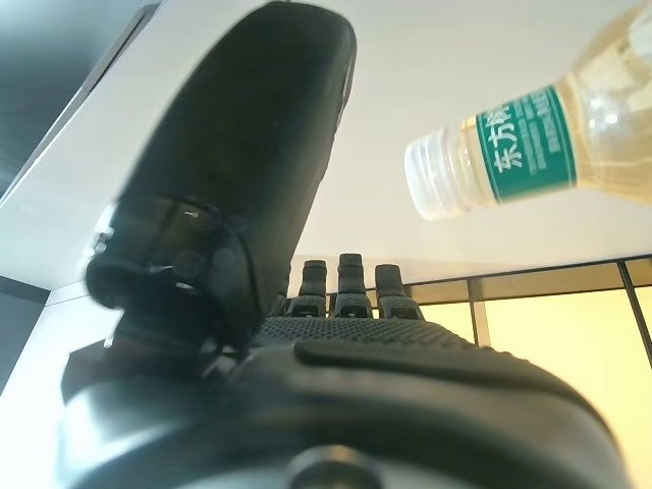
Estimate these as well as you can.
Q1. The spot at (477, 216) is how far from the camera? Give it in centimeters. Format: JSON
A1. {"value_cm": 40.3}

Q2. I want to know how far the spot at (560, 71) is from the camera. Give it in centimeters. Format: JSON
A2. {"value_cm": 23.1}

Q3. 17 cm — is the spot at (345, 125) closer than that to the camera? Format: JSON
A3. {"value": false}

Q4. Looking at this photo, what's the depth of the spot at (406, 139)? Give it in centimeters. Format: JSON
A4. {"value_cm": 30.6}

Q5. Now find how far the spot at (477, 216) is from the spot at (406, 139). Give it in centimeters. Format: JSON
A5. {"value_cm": 17.2}

